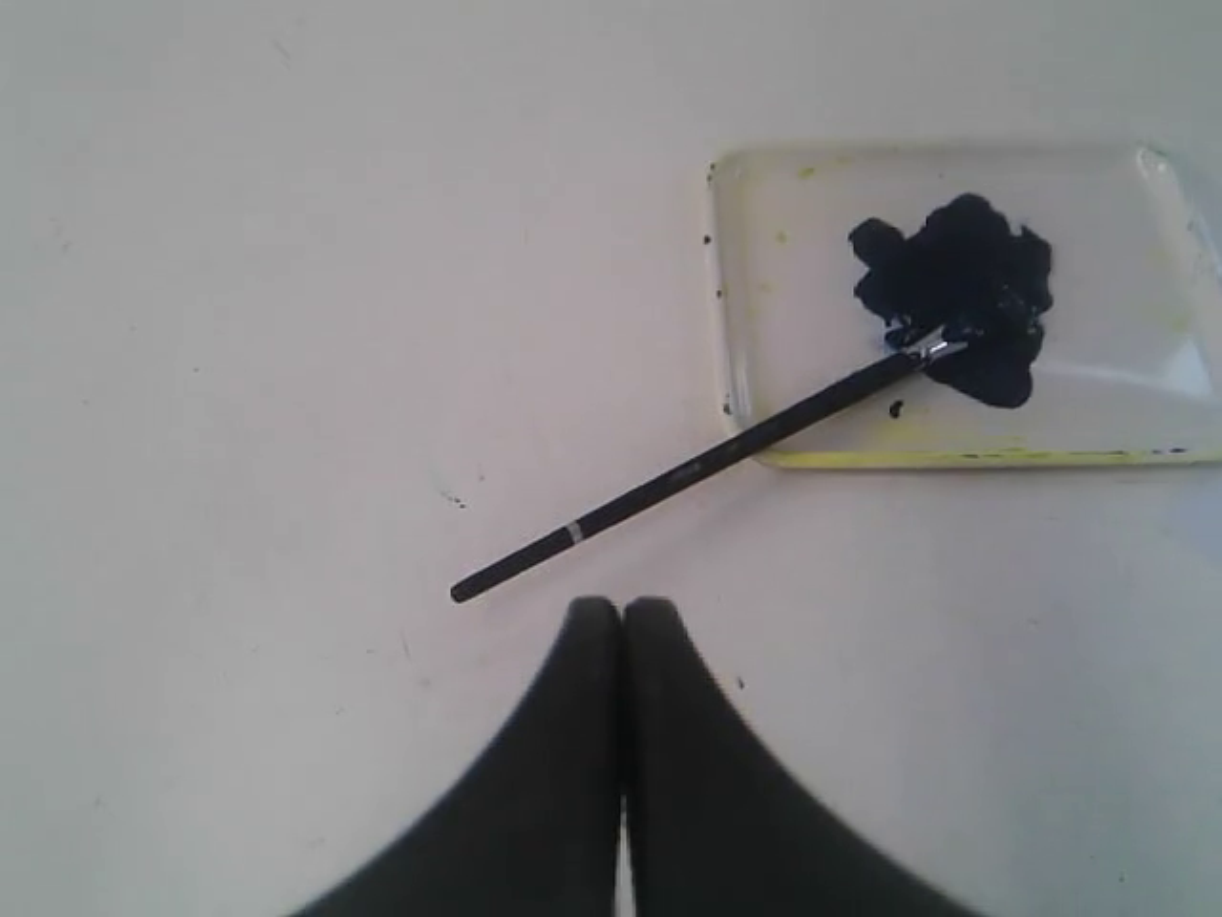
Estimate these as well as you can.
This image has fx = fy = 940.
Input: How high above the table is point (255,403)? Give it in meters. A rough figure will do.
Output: 0.00 m
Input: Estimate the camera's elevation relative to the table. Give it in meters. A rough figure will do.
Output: 0.39 m
